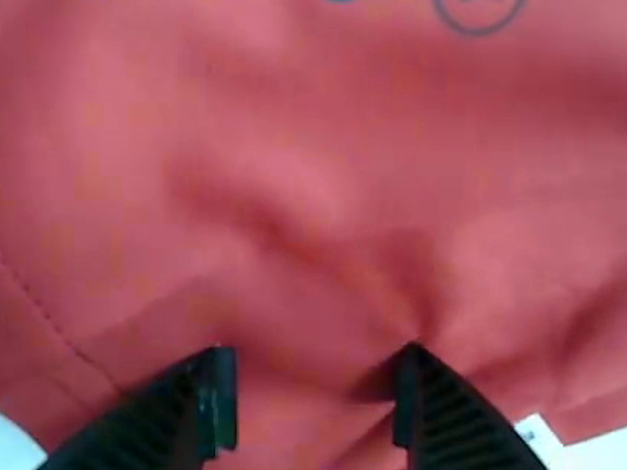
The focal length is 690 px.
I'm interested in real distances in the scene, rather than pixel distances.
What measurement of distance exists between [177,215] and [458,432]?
2.25 inches

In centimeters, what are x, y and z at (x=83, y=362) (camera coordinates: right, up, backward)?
(-4.1, -2.3, -12.0)

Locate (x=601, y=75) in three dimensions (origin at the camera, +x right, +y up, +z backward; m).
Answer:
(0.047, 0.026, -0.119)

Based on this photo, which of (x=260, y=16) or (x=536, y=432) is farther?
(x=536, y=432)

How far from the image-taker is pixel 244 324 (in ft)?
0.41

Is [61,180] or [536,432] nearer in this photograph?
[61,180]

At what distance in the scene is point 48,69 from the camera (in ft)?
0.35

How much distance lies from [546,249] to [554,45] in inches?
1.40

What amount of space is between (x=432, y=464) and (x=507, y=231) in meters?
0.05

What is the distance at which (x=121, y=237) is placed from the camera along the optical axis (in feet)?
0.38

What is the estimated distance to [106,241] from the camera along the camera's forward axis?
115mm

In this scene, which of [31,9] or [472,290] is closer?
[31,9]

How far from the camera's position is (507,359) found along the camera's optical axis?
0.434ft

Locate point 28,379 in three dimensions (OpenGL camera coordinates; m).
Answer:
(-0.051, -0.026, -0.120)

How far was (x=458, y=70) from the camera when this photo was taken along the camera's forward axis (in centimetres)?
11.8

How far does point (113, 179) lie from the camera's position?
11.3 centimetres

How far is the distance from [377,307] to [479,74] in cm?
4.3

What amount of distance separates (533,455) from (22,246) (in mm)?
86

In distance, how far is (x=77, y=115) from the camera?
109 mm

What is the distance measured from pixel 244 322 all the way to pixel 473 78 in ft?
0.19

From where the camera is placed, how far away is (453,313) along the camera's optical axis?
12.8cm
